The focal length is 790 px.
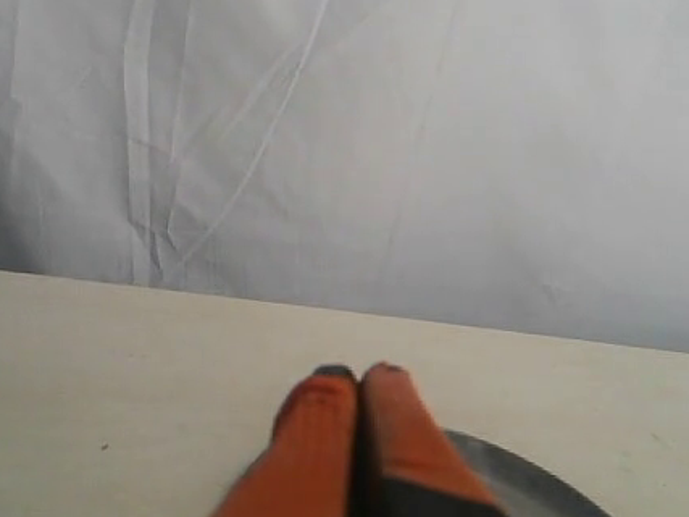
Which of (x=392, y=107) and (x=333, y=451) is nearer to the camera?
(x=333, y=451)

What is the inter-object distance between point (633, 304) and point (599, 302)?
4.2 centimetres

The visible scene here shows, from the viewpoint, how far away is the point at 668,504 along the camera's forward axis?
572mm

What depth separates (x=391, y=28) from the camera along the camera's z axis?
29.69 inches

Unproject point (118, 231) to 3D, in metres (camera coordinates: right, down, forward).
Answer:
(-0.223, -0.027, 0.789)

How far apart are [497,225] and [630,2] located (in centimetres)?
26.2

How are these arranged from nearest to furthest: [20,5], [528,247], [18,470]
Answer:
[18,470] → [20,5] → [528,247]

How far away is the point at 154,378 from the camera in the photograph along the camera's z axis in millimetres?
564

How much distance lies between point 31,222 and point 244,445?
0.376 metres

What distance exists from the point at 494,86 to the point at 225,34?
27.4cm

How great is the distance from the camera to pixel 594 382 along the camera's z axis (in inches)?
29.12

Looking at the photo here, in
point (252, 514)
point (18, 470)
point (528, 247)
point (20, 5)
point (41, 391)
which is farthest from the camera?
point (528, 247)

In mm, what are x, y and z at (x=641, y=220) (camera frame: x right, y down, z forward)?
(332, -43, 886)

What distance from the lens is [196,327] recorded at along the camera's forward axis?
25.61 inches

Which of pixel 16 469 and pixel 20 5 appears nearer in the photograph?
pixel 16 469

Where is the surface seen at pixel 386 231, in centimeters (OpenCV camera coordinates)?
(4.5, -2.8, 84.4)

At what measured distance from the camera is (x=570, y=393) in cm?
70.5

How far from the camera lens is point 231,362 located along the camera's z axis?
0.612m

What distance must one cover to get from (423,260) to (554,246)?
0.150 meters

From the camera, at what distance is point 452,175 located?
82.9 centimetres

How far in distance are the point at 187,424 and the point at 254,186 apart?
0.326 metres

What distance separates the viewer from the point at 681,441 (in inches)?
26.41

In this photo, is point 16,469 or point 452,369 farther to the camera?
point 452,369
